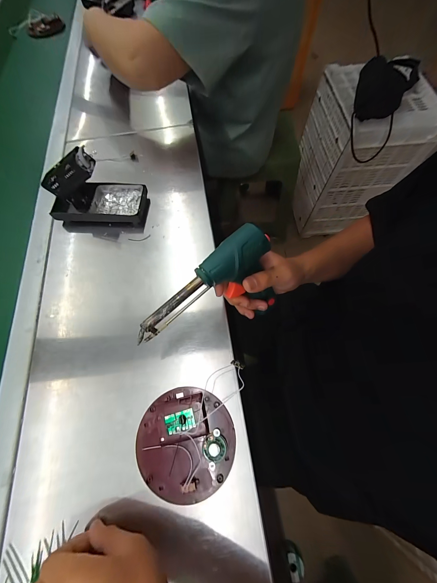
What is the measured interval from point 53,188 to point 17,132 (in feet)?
3.203

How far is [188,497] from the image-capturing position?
10.41 inches

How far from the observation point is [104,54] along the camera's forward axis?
0.434 metres

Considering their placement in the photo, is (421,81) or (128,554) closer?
(128,554)

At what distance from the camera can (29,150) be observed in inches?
40.67

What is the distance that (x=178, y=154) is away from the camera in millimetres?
634

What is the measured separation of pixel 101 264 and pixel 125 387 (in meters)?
0.205

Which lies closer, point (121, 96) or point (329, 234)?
point (121, 96)

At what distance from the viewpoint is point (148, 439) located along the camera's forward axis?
0.938 ft

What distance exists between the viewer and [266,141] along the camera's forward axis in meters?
0.737

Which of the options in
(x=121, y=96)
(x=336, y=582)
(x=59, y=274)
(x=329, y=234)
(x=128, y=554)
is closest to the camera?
(x=128, y=554)

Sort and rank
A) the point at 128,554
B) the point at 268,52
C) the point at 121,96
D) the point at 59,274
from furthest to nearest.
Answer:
1. the point at 121,96
2. the point at 268,52
3. the point at 59,274
4. the point at 128,554

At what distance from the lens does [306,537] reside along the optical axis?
84.4 centimetres

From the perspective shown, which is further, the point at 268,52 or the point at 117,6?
the point at 117,6

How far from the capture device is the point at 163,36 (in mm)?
388

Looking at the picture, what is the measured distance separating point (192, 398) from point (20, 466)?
0.774 ft

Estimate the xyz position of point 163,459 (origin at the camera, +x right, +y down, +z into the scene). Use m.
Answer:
(-0.068, 0.207, 0.277)

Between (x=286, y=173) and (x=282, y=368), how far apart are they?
758mm

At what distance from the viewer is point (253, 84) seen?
1.788 ft

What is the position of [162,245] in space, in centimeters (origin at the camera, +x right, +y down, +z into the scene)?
(-10.1, -8.1, 40.2)

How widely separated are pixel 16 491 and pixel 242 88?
83.5 centimetres

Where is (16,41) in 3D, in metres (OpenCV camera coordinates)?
(-0.676, -0.834, 0.737)

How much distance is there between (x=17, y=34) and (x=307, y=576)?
2.023 m
